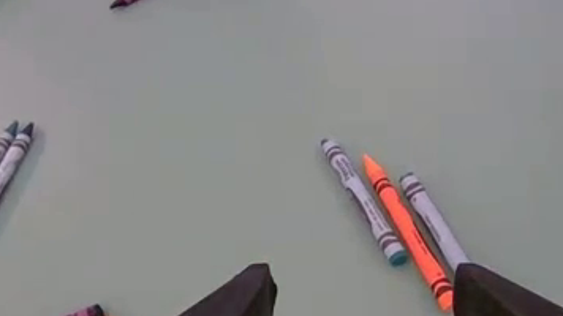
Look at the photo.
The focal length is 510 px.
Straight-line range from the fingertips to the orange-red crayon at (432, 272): 11.8 centimeters.
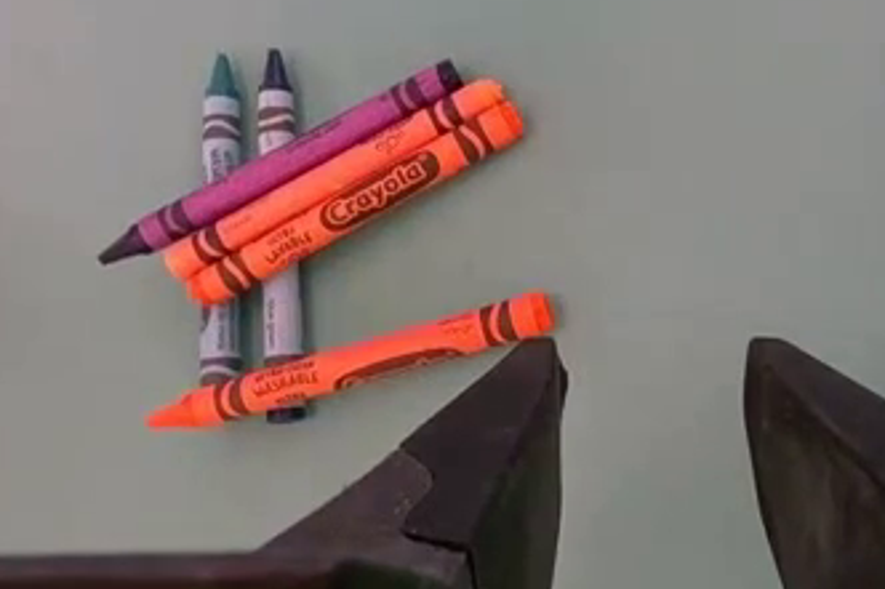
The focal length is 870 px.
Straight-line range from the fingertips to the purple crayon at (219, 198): 12.7 centimeters.
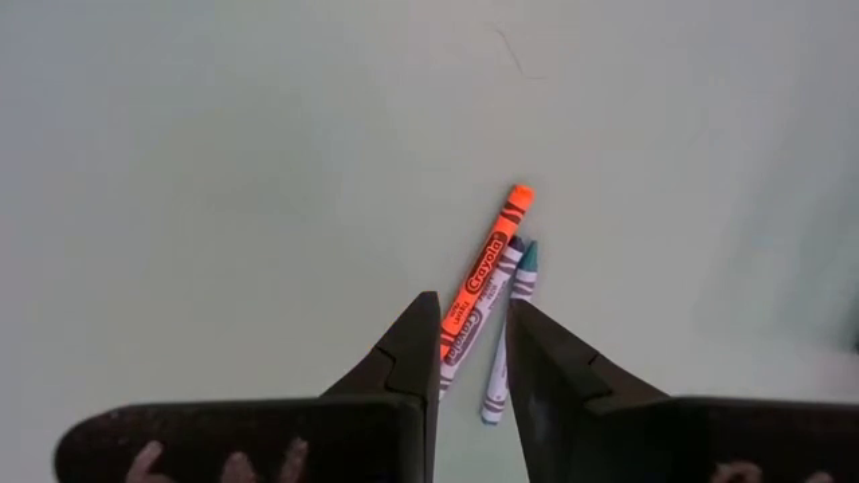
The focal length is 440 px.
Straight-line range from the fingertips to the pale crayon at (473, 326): 8.9 centimeters.
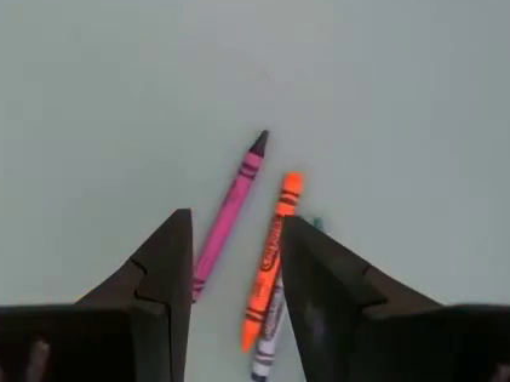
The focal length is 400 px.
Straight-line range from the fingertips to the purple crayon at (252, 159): 8.7 centimeters.
